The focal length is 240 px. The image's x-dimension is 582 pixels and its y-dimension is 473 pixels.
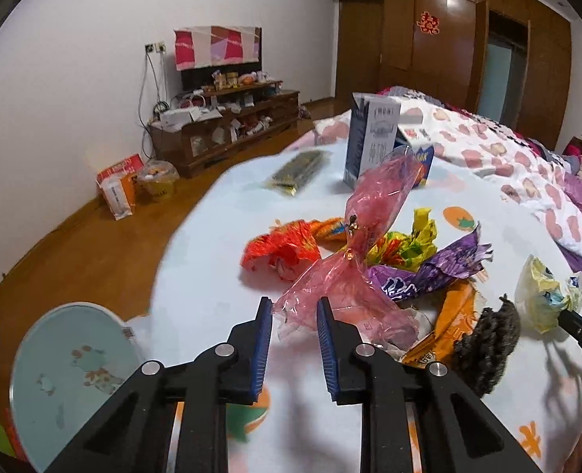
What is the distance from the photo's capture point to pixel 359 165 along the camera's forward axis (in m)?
0.30

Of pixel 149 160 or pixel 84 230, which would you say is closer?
pixel 84 230

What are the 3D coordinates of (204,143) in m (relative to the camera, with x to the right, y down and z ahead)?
(-0.622, -0.677, 1.601)

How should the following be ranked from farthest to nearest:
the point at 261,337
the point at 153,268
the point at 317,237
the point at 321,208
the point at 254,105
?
the point at 254,105
the point at 153,268
the point at 321,208
the point at 317,237
the point at 261,337

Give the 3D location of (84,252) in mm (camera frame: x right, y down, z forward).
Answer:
(-1227, 83, 1066)

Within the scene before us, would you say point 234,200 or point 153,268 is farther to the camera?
point 153,268

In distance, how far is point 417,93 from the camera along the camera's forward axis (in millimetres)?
1602

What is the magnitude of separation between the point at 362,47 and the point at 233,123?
9.169 feet

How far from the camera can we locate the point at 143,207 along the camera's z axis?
1.37 m

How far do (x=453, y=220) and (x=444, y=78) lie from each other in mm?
3212

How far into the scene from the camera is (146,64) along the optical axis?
1.23 meters

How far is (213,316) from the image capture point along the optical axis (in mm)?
177

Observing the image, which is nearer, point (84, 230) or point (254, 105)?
point (84, 230)

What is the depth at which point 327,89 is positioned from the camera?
3523mm

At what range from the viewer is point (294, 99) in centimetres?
227.1

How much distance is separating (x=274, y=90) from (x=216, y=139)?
859 millimetres

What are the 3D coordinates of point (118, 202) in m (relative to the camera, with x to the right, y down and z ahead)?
(-1.065, -0.222, 1.231)

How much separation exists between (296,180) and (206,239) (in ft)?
0.46

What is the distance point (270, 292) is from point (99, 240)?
1485 millimetres

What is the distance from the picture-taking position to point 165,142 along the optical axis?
4.969 ft

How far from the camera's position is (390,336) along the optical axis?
4.91 inches

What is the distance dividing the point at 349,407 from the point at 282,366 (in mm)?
54

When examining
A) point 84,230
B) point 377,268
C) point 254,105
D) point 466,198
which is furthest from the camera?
point 254,105
